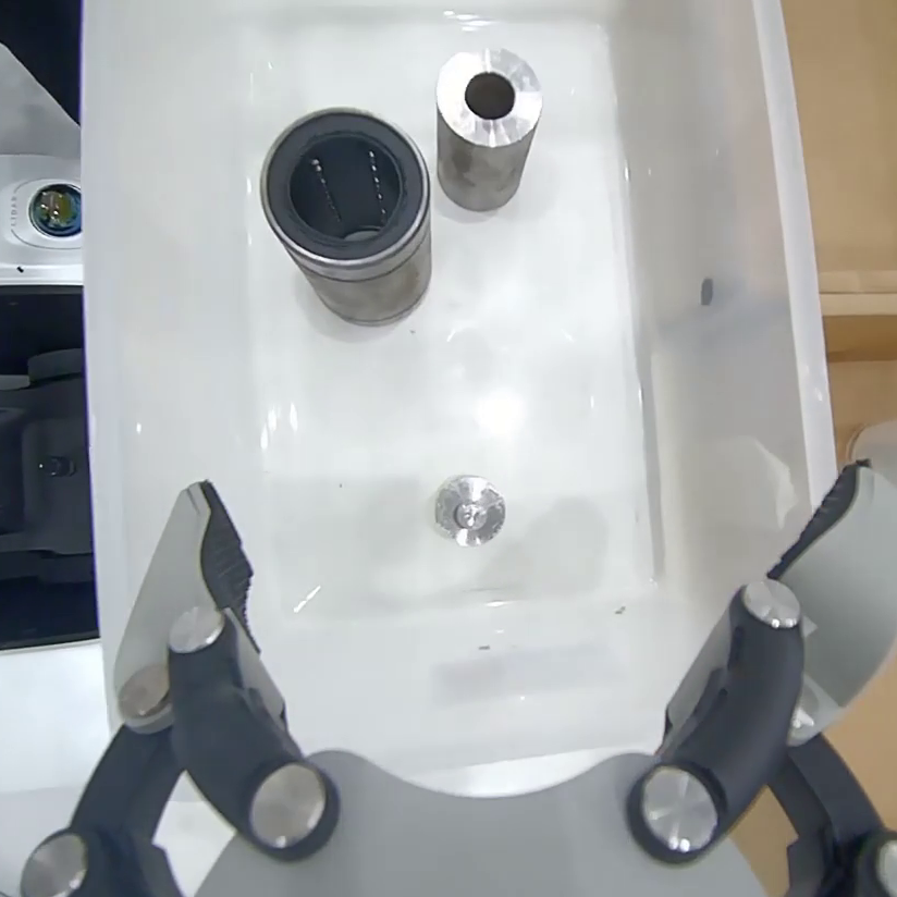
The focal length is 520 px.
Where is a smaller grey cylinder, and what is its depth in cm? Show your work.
Location: (488, 93)
Opposite edges: (489, 49), (489, 210)
Apparent size = 210 - 49 = 161 px
Physical size: about 5.8 cm
Distance from the camera = focal length * physical size / apparent size = 520 * 5.8 / 161 = 18.7 cm
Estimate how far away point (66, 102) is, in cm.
51.8
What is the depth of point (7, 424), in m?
0.49
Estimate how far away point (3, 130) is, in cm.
72.4
